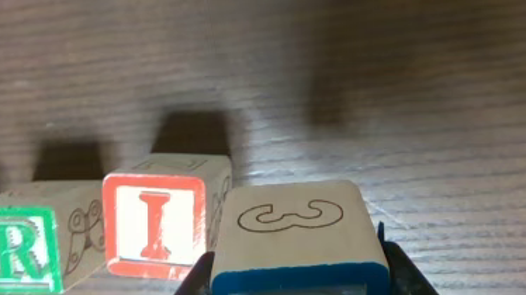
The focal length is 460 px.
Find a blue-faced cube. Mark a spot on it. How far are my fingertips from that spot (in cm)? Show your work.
Where the fingertips would meet: pixel (288, 291), depth ≈ 9.5 cm
Blue-faced cube: pixel (301, 276), depth ≈ 7.2 cm
Forward = object depth - fingertip depth = 7.2 - 9.5 = -2.3 cm
Right of the fingertips ≈ 0.2 cm
Down from the fingertips ≈ -1.1 cm
Straight-line distance = sqrt(forward^2 + right^2 + down^2) = sqrt((-2.3)^2 + 0.2^2 + (-1.1)^2) = 2.6 cm
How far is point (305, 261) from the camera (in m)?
0.073
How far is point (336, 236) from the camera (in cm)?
8.1
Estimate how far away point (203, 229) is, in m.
0.128
